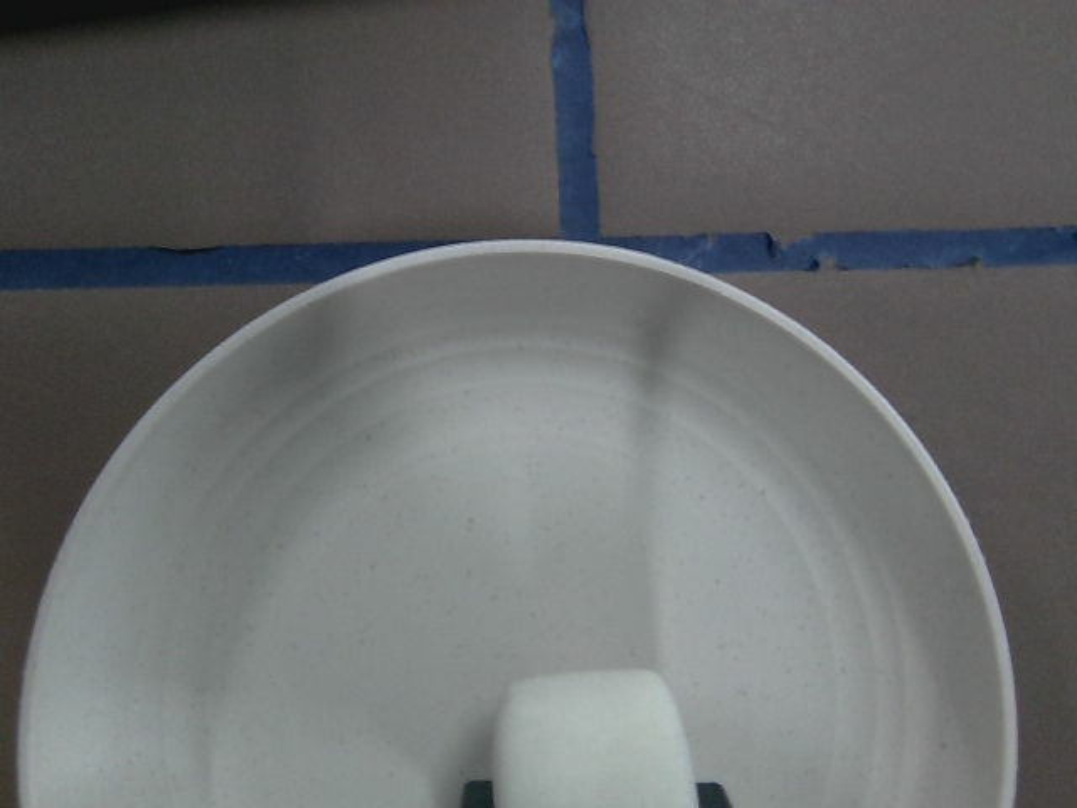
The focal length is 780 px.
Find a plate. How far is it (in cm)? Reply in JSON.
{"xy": [480, 467], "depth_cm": 18.4}
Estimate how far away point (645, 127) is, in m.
0.198
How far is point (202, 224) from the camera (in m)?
0.192
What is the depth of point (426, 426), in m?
0.182
